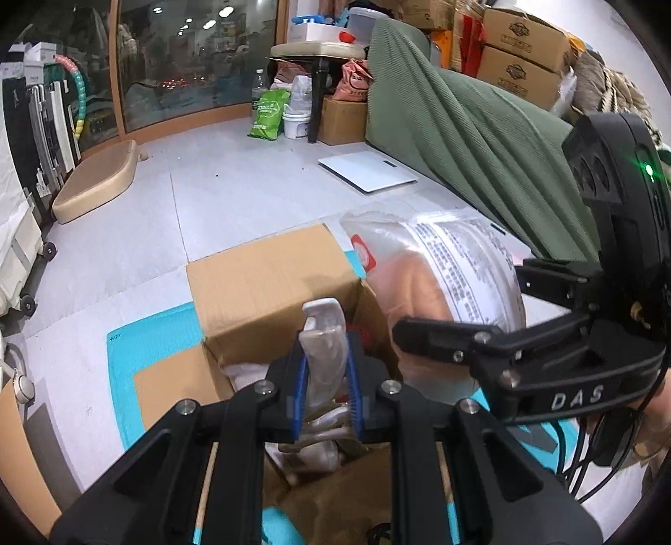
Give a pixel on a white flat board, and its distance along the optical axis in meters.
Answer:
[369,172], 0.776 meters

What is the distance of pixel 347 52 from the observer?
72.3 cm

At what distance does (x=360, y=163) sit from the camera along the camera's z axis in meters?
0.819

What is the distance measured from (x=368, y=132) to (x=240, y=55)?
51.95 inches

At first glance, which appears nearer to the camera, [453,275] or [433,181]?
[453,275]

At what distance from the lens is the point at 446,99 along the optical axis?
629mm

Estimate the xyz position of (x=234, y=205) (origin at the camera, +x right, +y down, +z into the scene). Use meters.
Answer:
(-0.236, -0.159, 0.612)

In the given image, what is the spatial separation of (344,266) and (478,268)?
172 mm

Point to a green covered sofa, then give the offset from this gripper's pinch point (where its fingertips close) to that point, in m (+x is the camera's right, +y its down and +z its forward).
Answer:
(470, 126), offset (0.441, -0.471, 0.483)

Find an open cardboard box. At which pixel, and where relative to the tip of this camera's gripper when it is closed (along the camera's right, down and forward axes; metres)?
(269, 289), offset (-0.055, -0.014, 0.110)

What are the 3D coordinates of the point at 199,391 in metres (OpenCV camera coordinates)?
(-0.102, 0.098, 0.169)

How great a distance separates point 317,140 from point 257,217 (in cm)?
60.5

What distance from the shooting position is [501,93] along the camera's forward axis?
1.614 feet

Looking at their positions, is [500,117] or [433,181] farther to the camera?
[433,181]

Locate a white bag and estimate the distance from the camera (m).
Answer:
(248,373), 0.220 m

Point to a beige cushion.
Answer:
(97, 185)

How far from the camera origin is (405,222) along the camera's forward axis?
0.415 feet

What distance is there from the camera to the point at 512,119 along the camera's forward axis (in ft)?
1.630

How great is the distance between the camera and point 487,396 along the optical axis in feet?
0.225

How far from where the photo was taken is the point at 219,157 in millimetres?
834

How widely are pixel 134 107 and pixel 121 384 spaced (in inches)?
69.74

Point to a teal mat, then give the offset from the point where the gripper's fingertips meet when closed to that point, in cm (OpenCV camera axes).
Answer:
[151, 344], offset (-27.5, 8.5, 19.1)

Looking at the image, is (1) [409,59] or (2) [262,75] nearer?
(1) [409,59]
